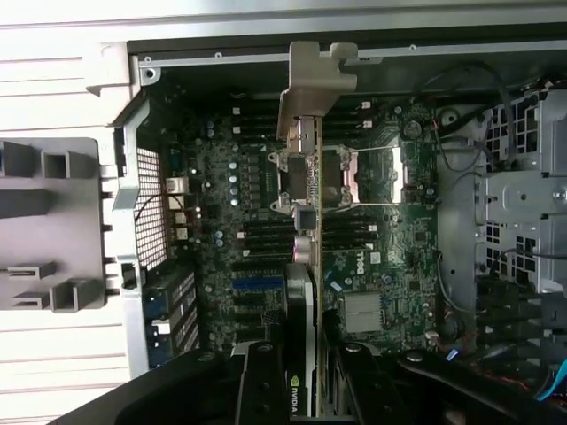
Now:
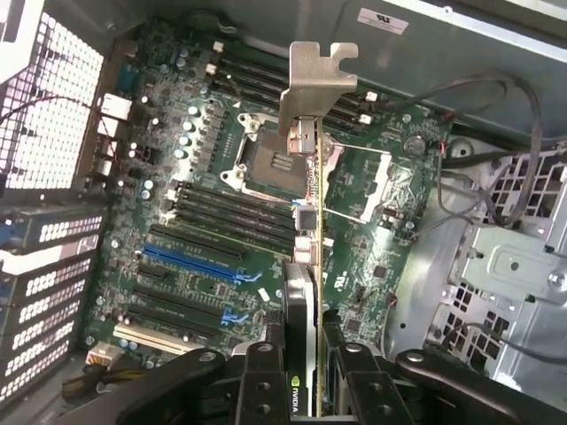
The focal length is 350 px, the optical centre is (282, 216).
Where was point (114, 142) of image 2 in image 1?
[182, 212]
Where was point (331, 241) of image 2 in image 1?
[375, 226]
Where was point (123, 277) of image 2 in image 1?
[223, 312]
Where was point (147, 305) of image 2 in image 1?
[249, 327]
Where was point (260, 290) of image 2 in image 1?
[332, 284]
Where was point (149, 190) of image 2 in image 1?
[221, 239]
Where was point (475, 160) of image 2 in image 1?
[463, 121]
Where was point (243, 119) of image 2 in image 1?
[272, 157]
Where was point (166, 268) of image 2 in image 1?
[254, 293]
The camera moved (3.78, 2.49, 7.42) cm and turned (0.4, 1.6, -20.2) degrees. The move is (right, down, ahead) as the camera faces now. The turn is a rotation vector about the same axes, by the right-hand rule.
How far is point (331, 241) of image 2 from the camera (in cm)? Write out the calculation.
In image 1: (375, 226)
Lens distortion: small
With the camera's turn undone = (375, 226) rotated by (-0.4, -1.6, 20.2) degrees = (355, 258)
Shift in x = 355 - 331 = 24 px
Pixels from centre = 355 - 282 = 73 px
Depth = (focal length × move right - pixels from centre × move ahead) / shift = (350 × 3.78 - 73 × 7.42) / 24 = (1323 - 541.66) / 24 = 781.34 / 24 = 32.6 cm
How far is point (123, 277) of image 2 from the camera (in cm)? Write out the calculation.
In image 1: (223, 312)
Lens distortion: small
With the camera's turn undone = (223, 312) rotated by (-0.4, -1.6, 20.2) degrees = (183, 287)
Shift in x = 183 - 123 = 60 px
Pixels from centre = 183 - 282 = -99 px
Depth = (focal length × move right - pixels from centre × move ahead) / shift = (350 × 3.78 - (-99) × 7.42) / 60 = (1323 - (-734.58)) / 60 = 2057.58 / 60 = 34.3 cm
